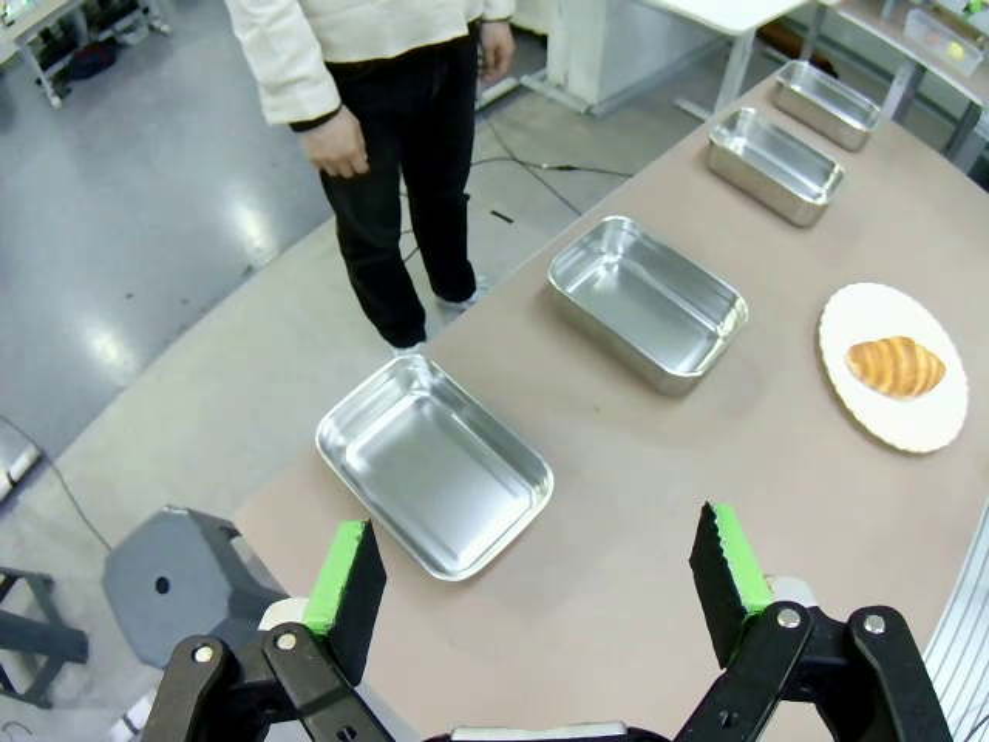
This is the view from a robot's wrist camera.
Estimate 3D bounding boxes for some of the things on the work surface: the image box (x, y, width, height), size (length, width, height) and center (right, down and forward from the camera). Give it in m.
- rectangular metal tray: [315, 356, 238, 225], [0.181, 0.129, 0.047], [-0.053, 0.082, 0.475] m
- rectangular metal tray: [549, 216, 199, 178], [0.185, 0.143, 0.055], [0.148, -0.067, 0.550] m

